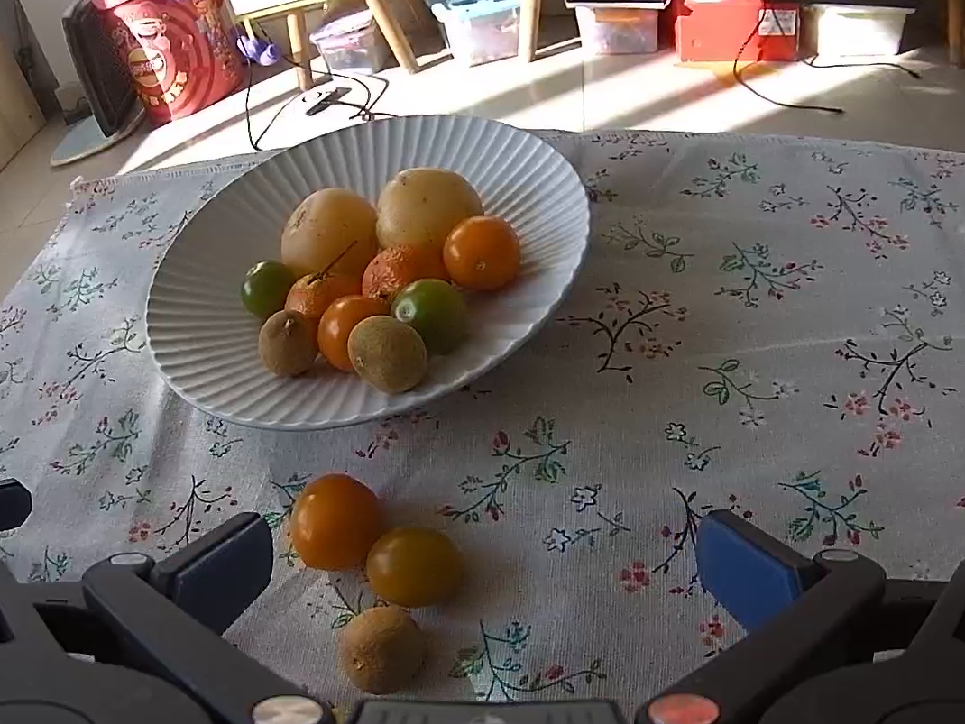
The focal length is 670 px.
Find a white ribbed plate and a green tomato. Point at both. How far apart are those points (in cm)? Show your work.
White ribbed plate: at (201, 329), depth ≈ 27.8 cm
Green tomato: at (266, 284), depth ≈ 28.1 cm
Difference in the image plane ≈ 3.6 cm
Depth difference = 28.1 - 27.8 = 0.3 cm
Total distance = √(difference in the image plane² + depth difference²) = √(3.6² + 0.3²) = 3.6 cm
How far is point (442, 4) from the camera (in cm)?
107.2
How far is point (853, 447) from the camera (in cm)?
21.8
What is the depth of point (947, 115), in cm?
85.6
